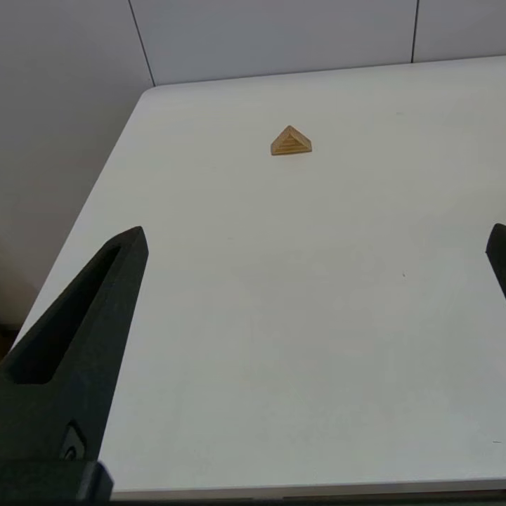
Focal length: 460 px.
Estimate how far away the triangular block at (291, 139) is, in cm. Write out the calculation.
Real size ≈ 4.1 cm
Opposite edges: (272, 141), (307, 138)
Size in the image = sqrt((307 - 272)^2 + (141 - 138)^2) = 35 px
Distance = focal length * real size / size in the image = 460 * 4.1 / 35 = 53.9 cm
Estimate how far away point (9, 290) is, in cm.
115.7
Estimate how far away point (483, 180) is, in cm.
46.6
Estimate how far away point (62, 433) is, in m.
0.068
